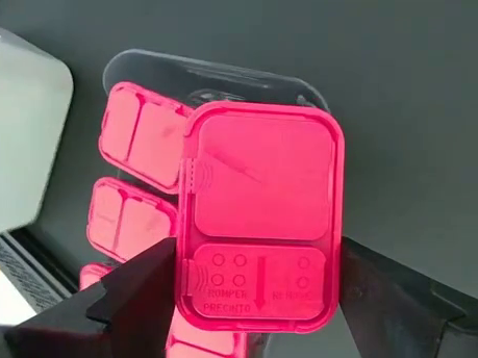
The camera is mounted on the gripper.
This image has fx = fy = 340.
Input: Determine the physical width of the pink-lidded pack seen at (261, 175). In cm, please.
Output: 4.4 cm
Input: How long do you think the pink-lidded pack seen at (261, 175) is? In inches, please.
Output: 2.5 in
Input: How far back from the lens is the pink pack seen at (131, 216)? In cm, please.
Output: 19.2 cm
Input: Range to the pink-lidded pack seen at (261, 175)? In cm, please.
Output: 9.3 cm
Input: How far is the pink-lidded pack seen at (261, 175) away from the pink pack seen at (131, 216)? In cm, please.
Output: 12.0 cm
